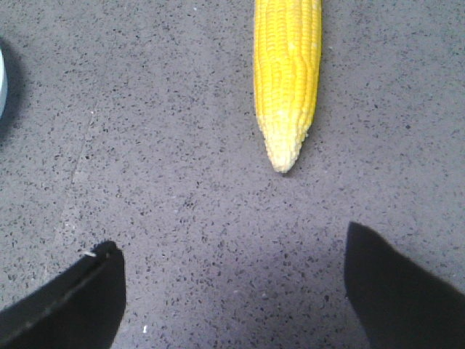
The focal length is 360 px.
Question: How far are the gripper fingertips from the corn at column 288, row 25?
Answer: The corn is 189 mm away.

